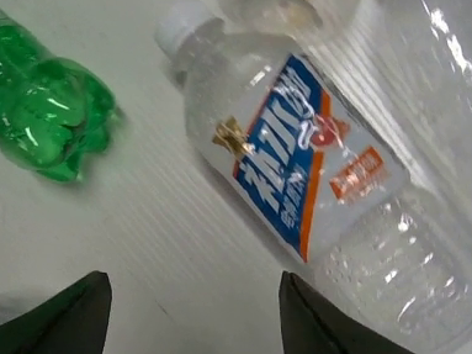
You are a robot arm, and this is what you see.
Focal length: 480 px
Q: How far is the blue-and-orange label at (313, 162) from where the fingertips are (mm)? Just the number.
A: 80
